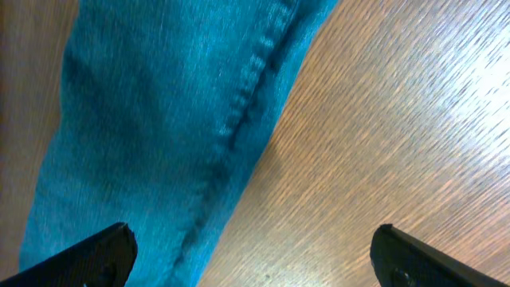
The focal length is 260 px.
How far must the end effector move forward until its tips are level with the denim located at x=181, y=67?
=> 8.4 cm
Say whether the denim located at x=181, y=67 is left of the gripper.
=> yes
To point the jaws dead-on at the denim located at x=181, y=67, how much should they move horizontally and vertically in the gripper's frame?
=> 4.2 cm left / 4.8 cm up
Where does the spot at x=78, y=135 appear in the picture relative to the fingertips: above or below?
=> above
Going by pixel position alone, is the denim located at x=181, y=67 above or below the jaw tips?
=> above
